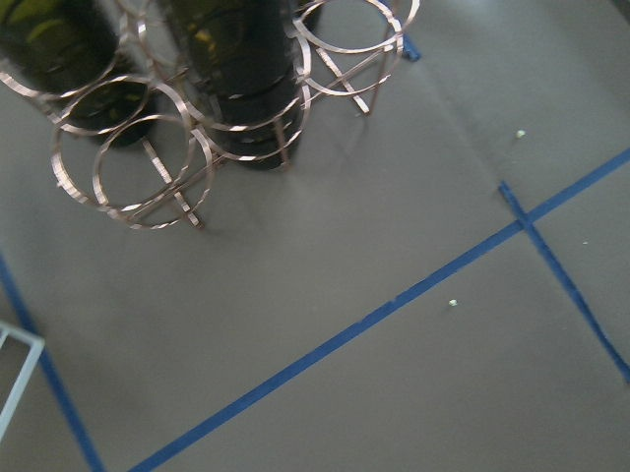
Prompt: How far back from the lens is the spot at (304, 142) in millimetres? Roughly is fine.
Response: 408 millimeters

Prompt: Is the separation between the spot at (438, 251) and the camera under 200 millimeters? Write 1 for yes and 0 for no.
Response: 0

Prompt: Compute the depth of the spot at (319, 332) in camera coordinates. [millimetres] Roughly is fine.
Response: 380 millimeters

Prompt: The spot at (220, 163) — depth in millimetres? Roughly is fine.
Response: 404 millimeters

